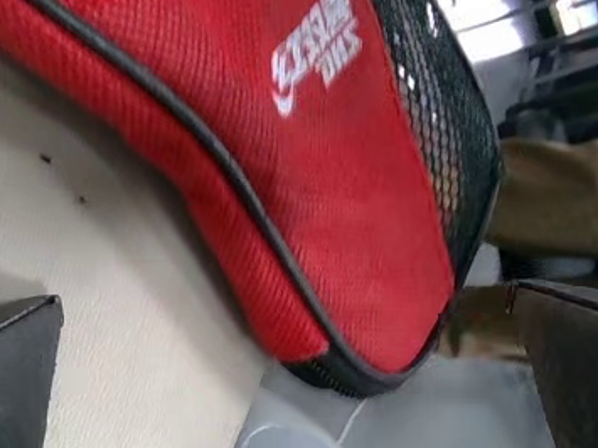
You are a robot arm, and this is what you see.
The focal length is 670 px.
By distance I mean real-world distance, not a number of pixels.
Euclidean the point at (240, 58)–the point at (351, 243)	53 millimeters
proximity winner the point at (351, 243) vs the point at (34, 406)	the point at (34, 406)
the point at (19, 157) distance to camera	101 millimeters
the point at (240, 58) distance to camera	124 millimeters
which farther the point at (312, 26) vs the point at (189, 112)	the point at (312, 26)
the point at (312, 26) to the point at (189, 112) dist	55 millimeters
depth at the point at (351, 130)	162 millimeters
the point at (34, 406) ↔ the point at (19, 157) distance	41 millimeters
